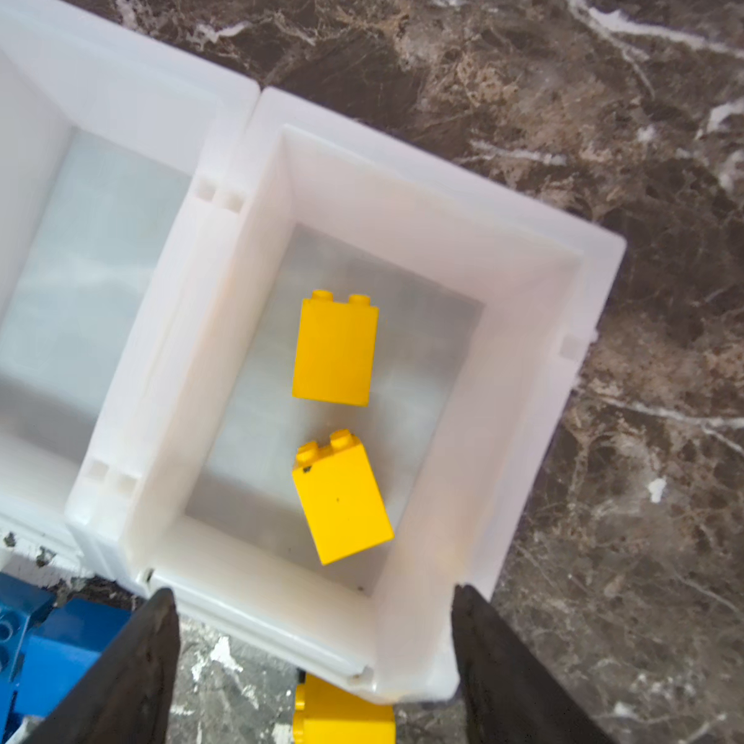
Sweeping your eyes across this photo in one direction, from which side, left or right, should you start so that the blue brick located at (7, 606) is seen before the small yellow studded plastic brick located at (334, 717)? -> left
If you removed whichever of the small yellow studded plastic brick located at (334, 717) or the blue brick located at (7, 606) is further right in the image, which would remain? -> the blue brick
